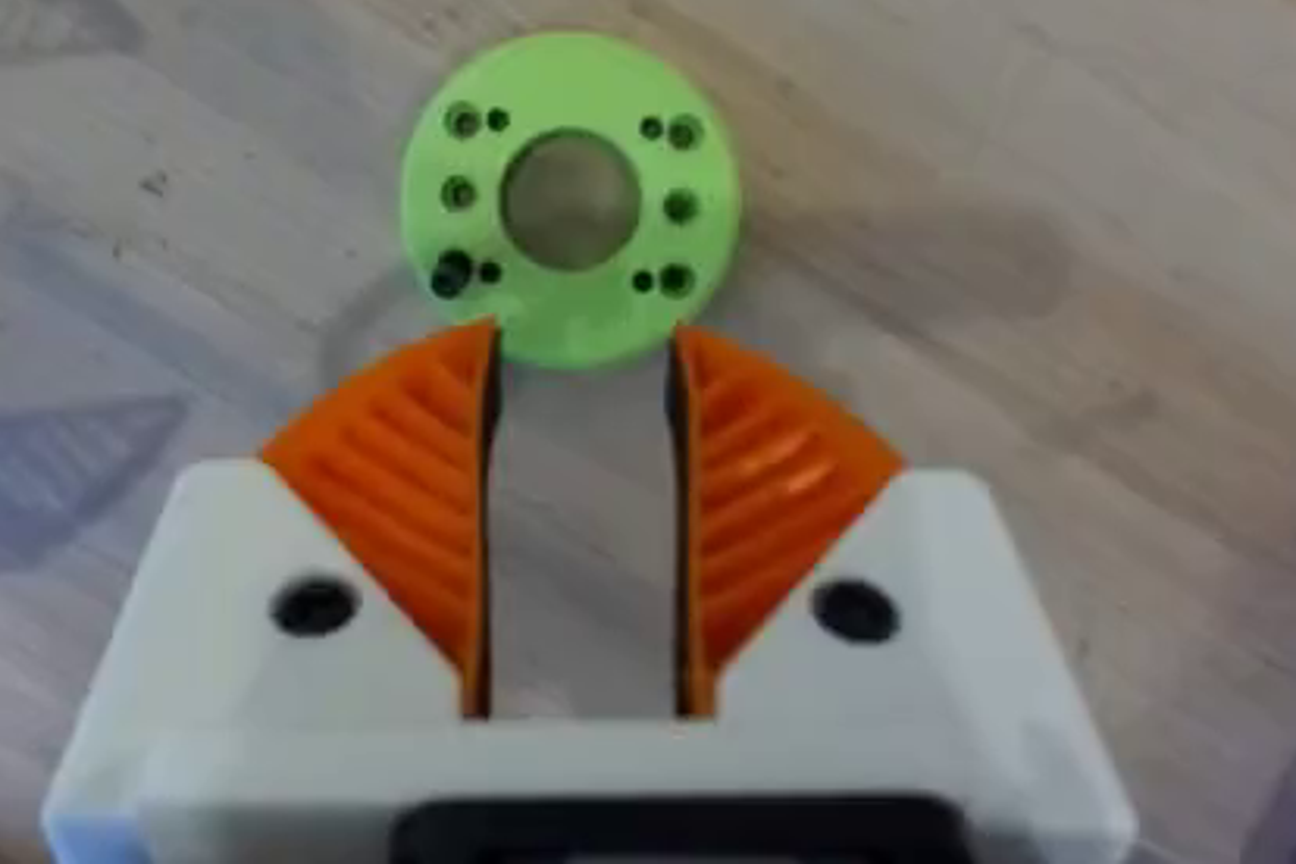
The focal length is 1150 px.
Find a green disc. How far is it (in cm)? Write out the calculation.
Location: (549, 92)
Opposite edges: (426, 107), (714, 290)
Size in the image = sqrt((714 - 426)^2 + (290 - 107)^2) = 341 px
True size: about 8.8 cm
Depth = focal length * true size / size in the image = 1150 * 8.8 / 341 = 29.7 cm
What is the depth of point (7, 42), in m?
0.311
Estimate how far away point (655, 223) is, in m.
0.294
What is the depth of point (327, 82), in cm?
31.2
